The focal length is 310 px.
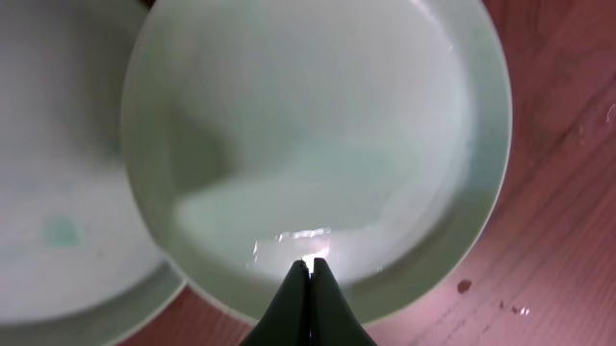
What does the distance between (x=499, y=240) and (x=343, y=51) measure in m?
0.158

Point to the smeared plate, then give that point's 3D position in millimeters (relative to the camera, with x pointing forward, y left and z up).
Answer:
(58, 192), at (151, 120, -10)

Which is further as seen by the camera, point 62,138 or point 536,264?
point 536,264

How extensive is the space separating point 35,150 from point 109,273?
2.73 inches

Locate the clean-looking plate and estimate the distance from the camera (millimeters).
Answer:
[318,114], 161 millimeters

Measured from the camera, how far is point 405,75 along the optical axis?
0.540 feet

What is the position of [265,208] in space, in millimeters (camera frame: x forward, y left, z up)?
(164, 21, -19)

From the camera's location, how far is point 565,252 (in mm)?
212

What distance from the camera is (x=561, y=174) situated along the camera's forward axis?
0.203m

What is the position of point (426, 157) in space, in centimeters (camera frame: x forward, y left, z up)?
(17.5, -6.8, 0.8)

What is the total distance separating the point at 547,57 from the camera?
0.191 meters

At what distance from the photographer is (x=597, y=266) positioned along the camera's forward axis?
0.218 meters

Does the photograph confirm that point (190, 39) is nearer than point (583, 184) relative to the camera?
Yes

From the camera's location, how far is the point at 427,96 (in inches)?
6.66

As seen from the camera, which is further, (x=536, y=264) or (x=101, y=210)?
(x=536, y=264)

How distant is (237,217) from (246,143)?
0.039 m

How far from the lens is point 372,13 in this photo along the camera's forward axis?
0.156 m

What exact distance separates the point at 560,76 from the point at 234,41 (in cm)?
19.9

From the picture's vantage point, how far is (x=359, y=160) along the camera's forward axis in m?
0.170
